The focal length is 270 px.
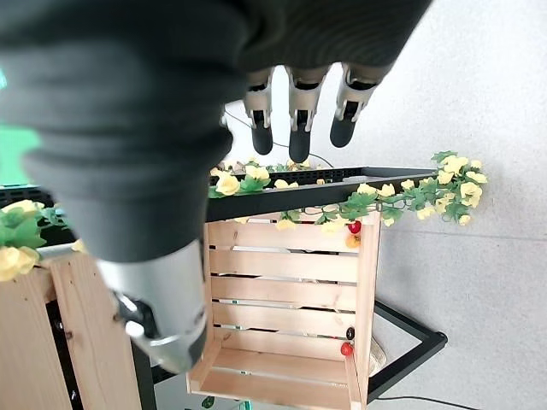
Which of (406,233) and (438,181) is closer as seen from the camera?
(438,181)

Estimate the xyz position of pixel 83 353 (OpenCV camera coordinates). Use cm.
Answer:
(-18.6, 14.2, 28.4)

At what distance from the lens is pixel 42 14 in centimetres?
4.0

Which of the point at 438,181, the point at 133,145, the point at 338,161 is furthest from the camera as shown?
the point at 338,161

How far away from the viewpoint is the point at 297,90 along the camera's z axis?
0.147m

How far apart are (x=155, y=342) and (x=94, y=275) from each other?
0.844 feet

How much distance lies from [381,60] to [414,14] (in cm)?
1.3

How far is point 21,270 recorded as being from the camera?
0.217 m

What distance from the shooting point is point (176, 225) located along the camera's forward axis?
0.066 metres

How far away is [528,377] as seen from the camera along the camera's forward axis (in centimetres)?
61.4

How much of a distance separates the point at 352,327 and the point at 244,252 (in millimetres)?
309

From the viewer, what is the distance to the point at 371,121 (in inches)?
36.23

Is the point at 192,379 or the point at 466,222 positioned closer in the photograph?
the point at 192,379

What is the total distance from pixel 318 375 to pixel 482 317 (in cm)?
44.1

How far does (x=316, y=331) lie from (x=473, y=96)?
2.286ft

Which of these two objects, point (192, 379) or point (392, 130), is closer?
point (192, 379)

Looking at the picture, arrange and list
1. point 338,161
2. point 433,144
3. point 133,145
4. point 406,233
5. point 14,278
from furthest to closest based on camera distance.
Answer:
point 338,161, point 406,233, point 433,144, point 14,278, point 133,145

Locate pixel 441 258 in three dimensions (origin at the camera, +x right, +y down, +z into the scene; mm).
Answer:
(496, 111, 744)

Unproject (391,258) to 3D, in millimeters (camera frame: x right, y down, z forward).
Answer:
(420, 130, 872)

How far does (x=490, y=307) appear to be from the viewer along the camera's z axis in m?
0.661

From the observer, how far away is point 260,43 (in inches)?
2.57

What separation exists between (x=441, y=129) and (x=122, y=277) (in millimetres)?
879

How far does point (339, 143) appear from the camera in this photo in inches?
7.17
